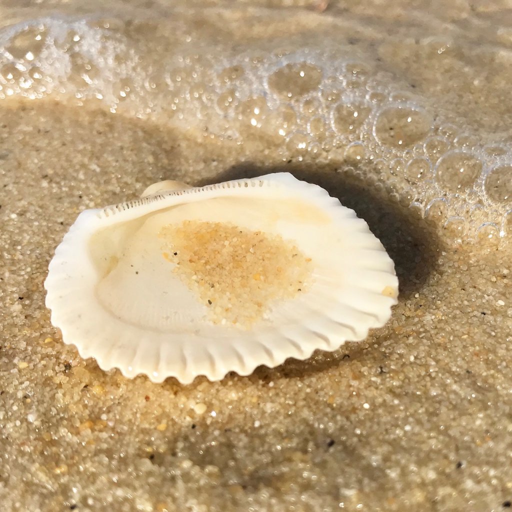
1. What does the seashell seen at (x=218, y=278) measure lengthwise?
It's about 4.6cm long.
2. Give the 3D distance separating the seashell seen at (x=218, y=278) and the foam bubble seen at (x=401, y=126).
Somewhere around 4.4cm.
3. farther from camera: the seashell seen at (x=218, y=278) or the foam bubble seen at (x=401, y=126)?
The foam bubble is the more distant one.
